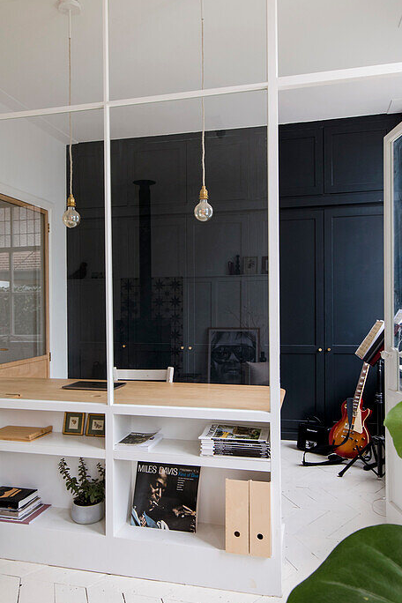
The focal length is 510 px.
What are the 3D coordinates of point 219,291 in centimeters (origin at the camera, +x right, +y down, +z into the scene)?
(8, -4, 225)

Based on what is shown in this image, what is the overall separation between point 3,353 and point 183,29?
178 centimetres

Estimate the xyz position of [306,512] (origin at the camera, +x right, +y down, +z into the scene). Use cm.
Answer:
(62, 126, 294)

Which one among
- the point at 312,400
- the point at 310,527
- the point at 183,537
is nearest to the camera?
the point at 183,537

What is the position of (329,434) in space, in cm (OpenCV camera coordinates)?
(108, 112, 422)

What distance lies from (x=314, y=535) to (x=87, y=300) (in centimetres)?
170

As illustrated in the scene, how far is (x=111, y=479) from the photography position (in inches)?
89.4

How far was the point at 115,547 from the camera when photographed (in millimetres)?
2224

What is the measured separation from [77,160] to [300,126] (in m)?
2.70

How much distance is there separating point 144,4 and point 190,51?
33 centimetres

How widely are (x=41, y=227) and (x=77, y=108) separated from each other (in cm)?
58

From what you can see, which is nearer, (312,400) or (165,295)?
(165,295)

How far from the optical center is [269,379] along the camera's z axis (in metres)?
2.20

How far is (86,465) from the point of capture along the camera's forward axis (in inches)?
98.3

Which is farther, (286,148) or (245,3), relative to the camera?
(286,148)

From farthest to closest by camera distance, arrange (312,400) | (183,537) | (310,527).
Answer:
(312,400), (310,527), (183,537)

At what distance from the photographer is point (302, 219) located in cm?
464

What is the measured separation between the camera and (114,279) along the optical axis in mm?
2394

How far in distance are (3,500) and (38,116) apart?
187cm

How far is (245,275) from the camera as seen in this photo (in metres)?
2.22

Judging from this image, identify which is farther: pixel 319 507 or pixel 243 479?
pixel 319 507

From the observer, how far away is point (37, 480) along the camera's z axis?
2.57 m

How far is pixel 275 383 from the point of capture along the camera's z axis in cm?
216
